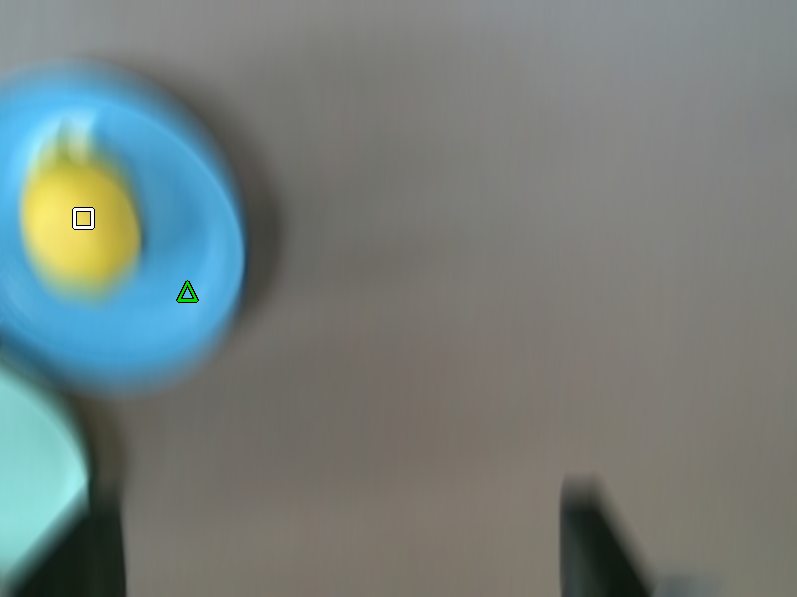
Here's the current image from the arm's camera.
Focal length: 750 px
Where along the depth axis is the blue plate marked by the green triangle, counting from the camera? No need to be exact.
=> Around 47 centimeters
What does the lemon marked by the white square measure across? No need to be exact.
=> Around 8 centimeters
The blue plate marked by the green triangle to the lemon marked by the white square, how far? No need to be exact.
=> Around 9 centimeters
